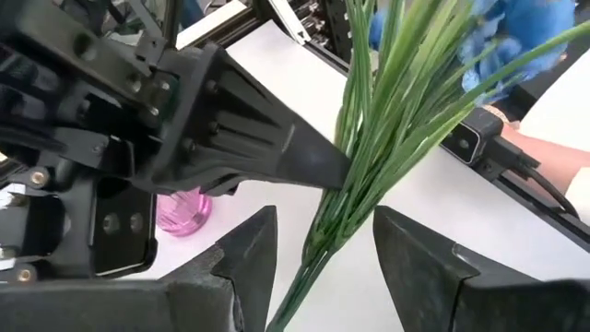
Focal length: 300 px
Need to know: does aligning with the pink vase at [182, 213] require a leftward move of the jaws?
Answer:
yes
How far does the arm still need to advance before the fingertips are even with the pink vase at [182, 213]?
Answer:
19.2 centimetres
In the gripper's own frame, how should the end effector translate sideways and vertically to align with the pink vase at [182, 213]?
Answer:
left 13.6 centimetres and down 10.1 centimetres
